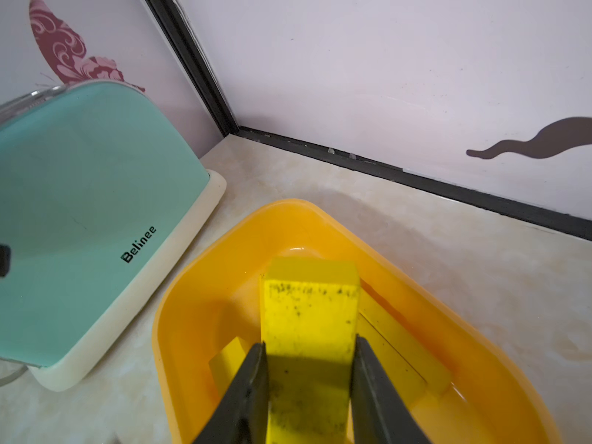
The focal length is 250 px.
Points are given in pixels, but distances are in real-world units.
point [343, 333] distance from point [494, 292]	19.0 cm.
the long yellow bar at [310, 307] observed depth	7.9 cm.
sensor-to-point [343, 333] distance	8.0 cm.
